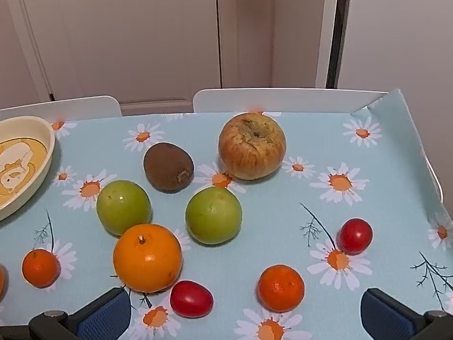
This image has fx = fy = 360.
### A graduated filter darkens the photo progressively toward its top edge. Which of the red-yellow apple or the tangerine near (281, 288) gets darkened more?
The red-yellow apple

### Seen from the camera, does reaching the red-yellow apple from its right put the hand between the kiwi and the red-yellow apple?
No

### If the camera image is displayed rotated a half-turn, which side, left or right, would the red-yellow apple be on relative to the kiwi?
Left

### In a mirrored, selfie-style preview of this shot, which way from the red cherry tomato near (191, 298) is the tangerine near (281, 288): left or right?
Left

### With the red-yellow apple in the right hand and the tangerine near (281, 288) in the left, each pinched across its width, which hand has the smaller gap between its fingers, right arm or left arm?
Left arm

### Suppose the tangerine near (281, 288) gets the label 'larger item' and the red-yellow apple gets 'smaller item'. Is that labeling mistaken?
Yes

